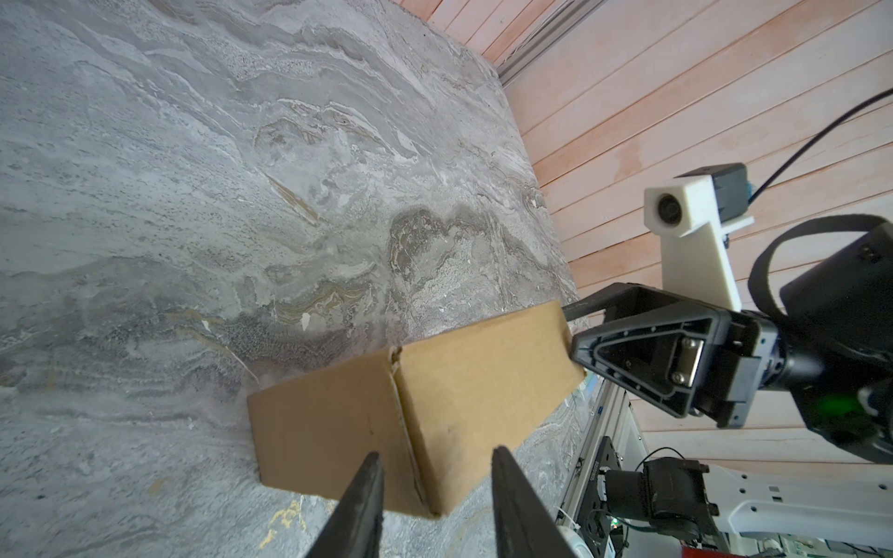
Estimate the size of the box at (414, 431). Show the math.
Actual size ~ 19.9 cm
Edges: (260, 475), (578, 385)
Size in pixels = sqrt((578 - 260)**2 + (475 - 385)**2) = 330 px
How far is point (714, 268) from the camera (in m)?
0.190
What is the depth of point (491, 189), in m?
0.518
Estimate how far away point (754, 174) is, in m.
0.546
